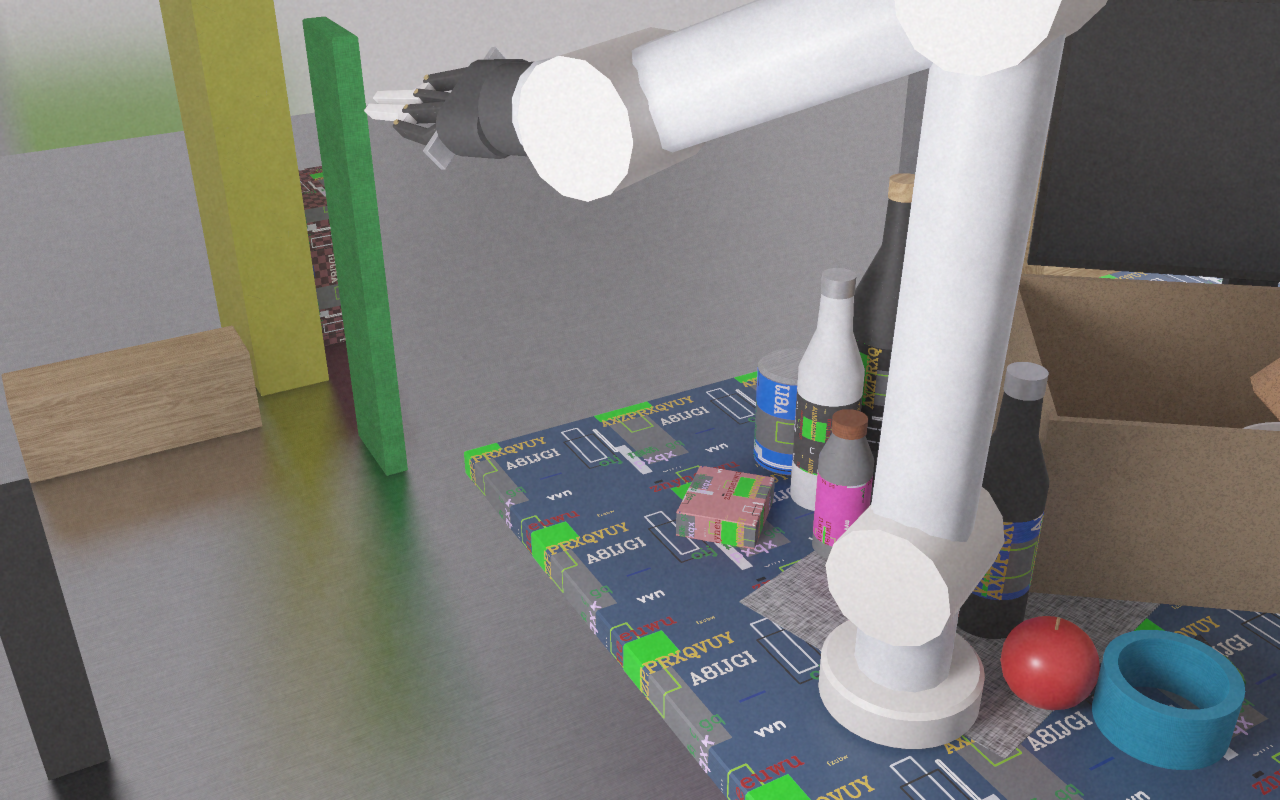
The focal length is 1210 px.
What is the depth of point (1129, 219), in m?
1.416
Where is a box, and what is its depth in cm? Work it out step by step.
Location: (725, 507)
Edge pixels: (683, 499), (767, 514)
Apparent size = √((767 − 683)² + (514 − 499)²) = 85 px
Real size ≈ 7.9 cm
Depth = focal length × real size ÷ apparent size = 1210 × 7.9 ÷ 85 = 112.5 cm
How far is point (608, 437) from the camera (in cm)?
127.2
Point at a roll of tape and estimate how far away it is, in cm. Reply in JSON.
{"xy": [1159, 723], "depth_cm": 84.9}
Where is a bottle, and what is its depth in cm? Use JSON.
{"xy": [1016, 502], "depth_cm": 92.1}
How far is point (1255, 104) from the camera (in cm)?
133.0
